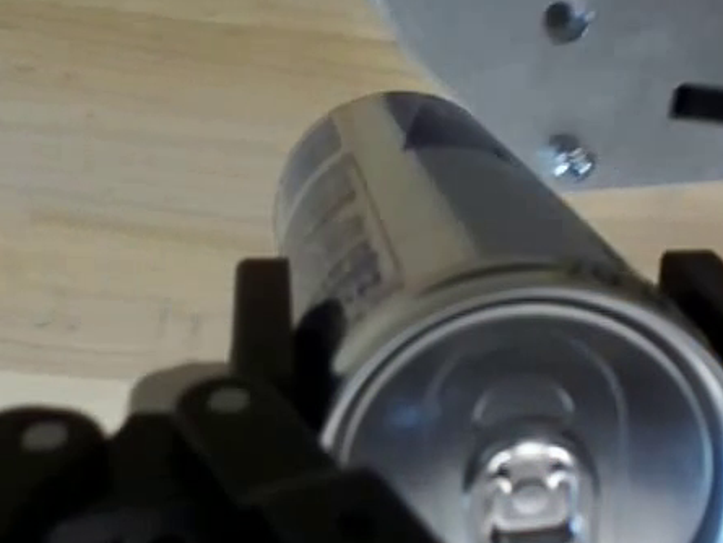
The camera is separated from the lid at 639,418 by 146 millimetres.
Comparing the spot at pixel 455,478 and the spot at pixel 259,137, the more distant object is the spot at pixel 259,137.
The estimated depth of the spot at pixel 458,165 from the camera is 193 millimetres.
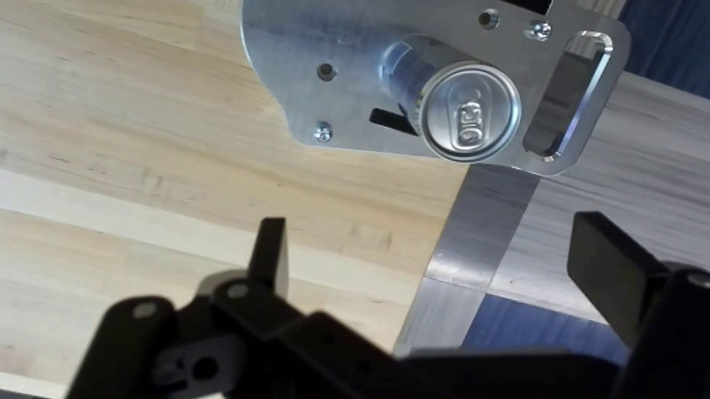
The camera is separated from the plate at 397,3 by 368 millimetres.
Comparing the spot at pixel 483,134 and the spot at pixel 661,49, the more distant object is the spot at pixel 661,49.
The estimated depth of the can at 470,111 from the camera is 281 millimetres.
